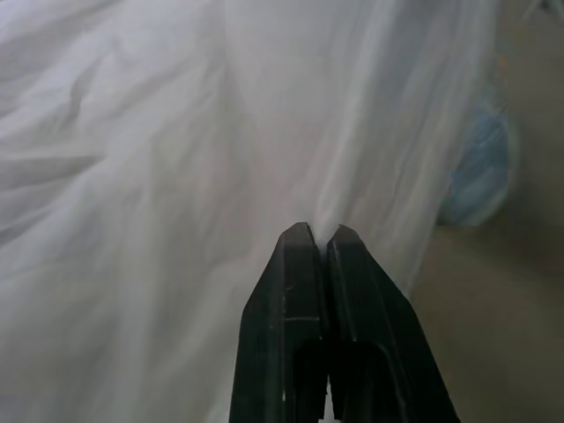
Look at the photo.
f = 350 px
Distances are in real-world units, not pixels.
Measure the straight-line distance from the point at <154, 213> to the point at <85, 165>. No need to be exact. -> Around 4 centimetres, point to point.
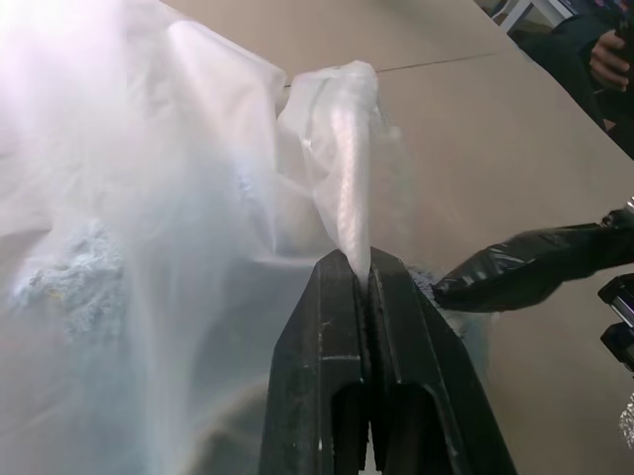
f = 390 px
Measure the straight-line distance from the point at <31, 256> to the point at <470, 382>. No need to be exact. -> Around 14 centimetres, point to point.
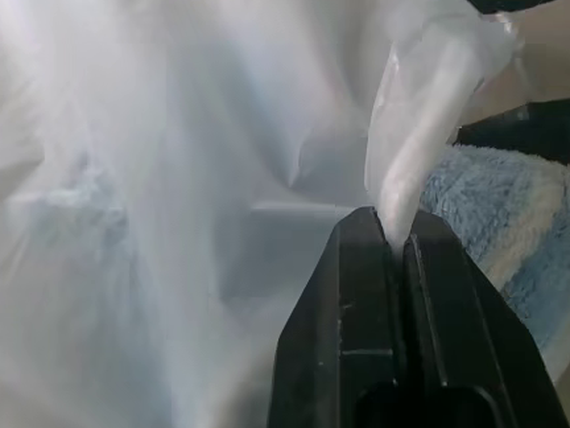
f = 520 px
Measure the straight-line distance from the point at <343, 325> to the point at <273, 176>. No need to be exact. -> Around 6 centimetres, point to point.
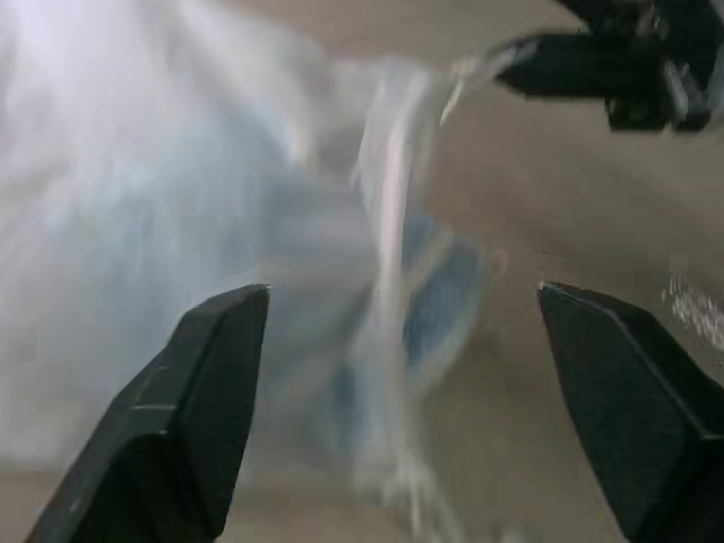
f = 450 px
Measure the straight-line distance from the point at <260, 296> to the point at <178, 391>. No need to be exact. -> Around 4 centimetres, point to point.
